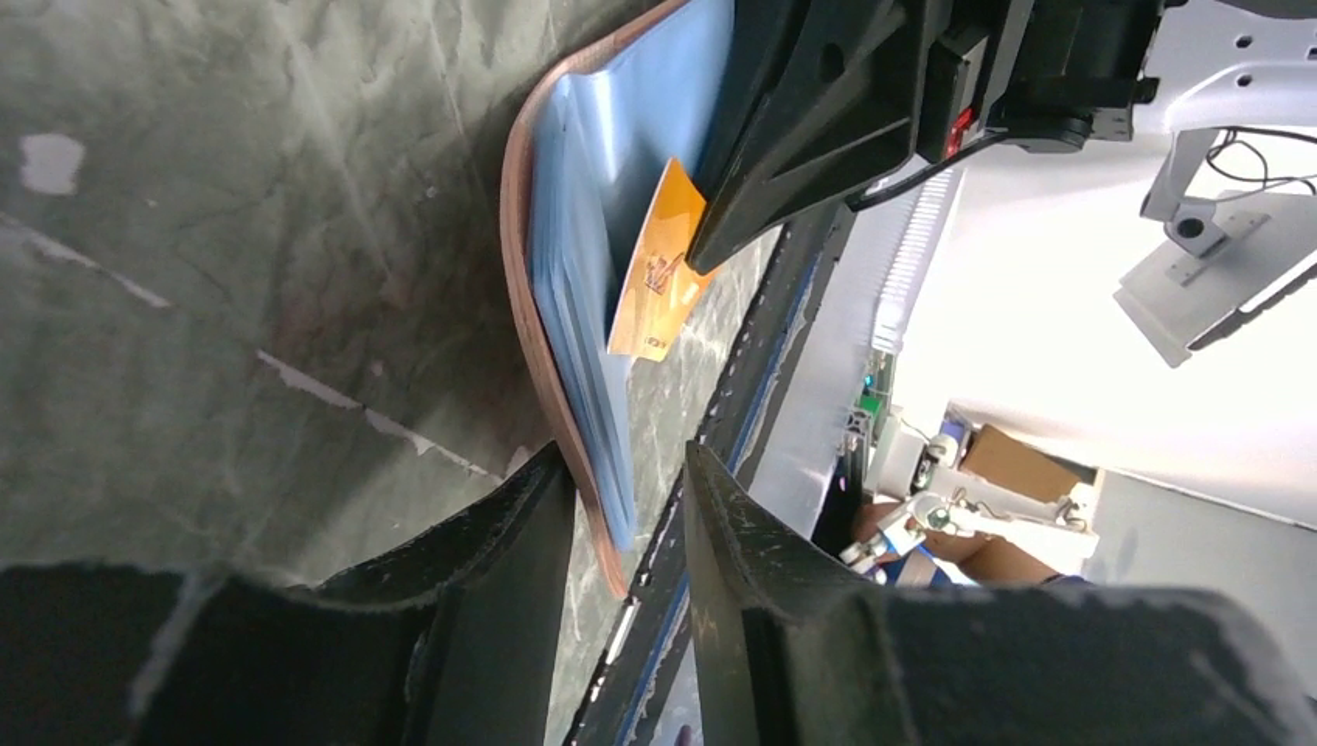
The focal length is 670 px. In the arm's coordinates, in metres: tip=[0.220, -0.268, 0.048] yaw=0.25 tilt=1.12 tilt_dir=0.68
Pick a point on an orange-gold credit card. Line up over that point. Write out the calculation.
Orange-gold credit card: at (665, 286)
Spot straight below the gripper: (484, 407)
Offset right in the image ≈ 0.075 m
Offset up in the image ≈ 0.009 m
Image right, in the arm's axes = (cos(yaw), sin(yaw)) = (cos(0.25), sin(0.25)) = (0.969, 0.247)
Image up, in the arm's axes = (-sin(yaw), cos(yaw)) = (-0.247, 0.969)
Move = offset right × image right + offset up × image up = 0.075 × (0.969, 0.247) + 0.009 × (-0.247, 0.969) = (0.070, 0.027) m
Target = tip + move = (0.220, -0.268) + (0.070, 0.027) = (0.290, -0.241) m
Distance to move = √(0.070² + 0.027²) = 0.075 m
Lined up already (within 0.02 m)? 0.075 ≥ 0.02, so no
